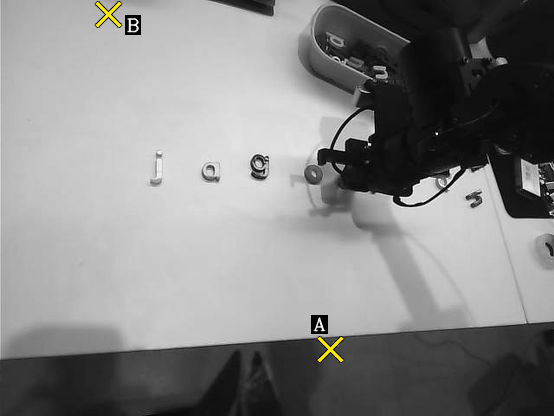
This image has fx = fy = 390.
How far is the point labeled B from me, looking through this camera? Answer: Around 501 mm.
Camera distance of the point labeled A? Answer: Close to 1099 mm.
